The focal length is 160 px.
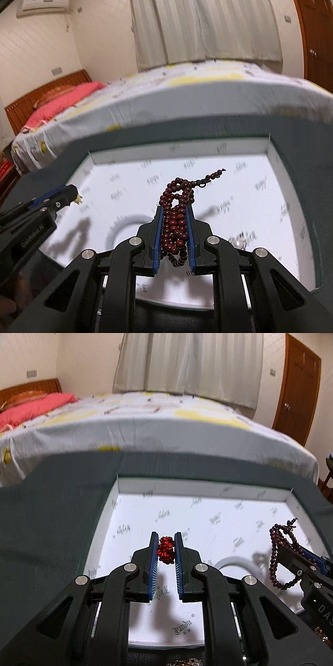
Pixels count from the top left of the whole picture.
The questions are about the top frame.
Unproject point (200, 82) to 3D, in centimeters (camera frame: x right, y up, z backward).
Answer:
(9.3, 23.5, -38.7)

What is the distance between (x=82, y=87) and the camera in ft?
4.09

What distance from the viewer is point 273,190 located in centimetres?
15.9

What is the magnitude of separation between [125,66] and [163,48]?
0.55 meters

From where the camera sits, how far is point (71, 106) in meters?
1.04

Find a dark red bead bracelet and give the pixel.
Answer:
(176, 228)

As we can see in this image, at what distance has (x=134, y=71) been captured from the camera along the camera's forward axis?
1.68 m

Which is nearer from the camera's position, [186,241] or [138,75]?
[186,241]

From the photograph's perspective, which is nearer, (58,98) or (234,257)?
(234,257)

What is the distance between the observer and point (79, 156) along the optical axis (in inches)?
15.10

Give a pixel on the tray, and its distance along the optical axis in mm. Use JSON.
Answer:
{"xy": [177, 151], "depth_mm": 245}

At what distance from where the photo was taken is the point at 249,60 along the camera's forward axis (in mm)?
1228

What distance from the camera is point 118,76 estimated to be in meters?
1.76

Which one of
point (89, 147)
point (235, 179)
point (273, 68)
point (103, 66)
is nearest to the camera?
point (235, 179)

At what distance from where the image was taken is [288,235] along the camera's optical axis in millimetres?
111

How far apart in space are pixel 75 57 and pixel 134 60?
924 millimetres

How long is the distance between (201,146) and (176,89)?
26.4cm

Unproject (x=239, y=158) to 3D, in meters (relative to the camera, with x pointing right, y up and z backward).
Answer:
(0.108, 0.013, -0.216)

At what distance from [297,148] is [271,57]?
1.72 metres
